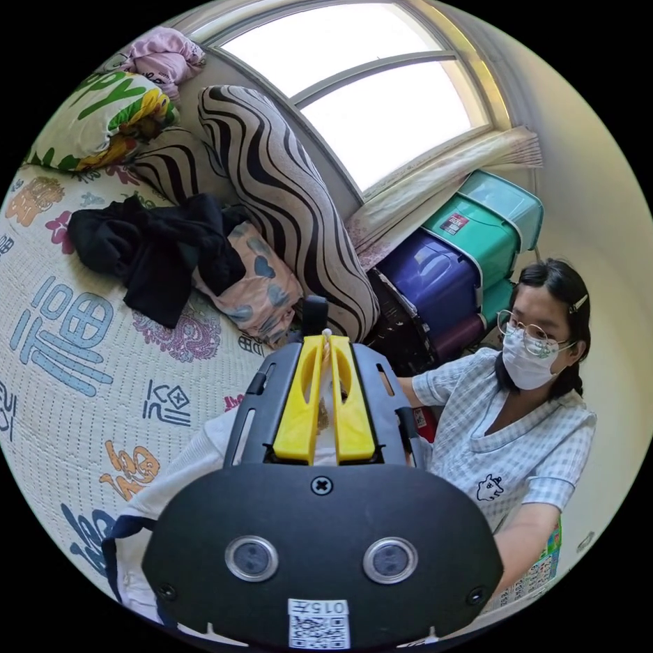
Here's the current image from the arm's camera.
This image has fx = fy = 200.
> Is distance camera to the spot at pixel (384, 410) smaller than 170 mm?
Yep
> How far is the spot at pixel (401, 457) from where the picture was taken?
Approximately 5.6 cm
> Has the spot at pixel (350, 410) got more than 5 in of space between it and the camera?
Nope
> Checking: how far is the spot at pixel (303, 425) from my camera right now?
Approximately 6.9 cm
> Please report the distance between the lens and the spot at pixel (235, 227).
Approximately 49.4 cm
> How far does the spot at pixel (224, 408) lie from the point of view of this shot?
Approximately 31.3 cm
